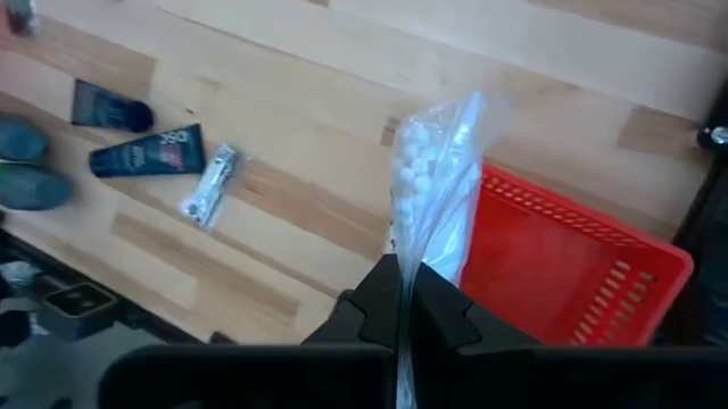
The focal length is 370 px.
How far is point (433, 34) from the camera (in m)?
0.278
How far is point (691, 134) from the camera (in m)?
0.240
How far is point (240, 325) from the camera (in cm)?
33.5
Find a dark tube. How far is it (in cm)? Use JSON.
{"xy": [165, 153], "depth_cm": 33.0}
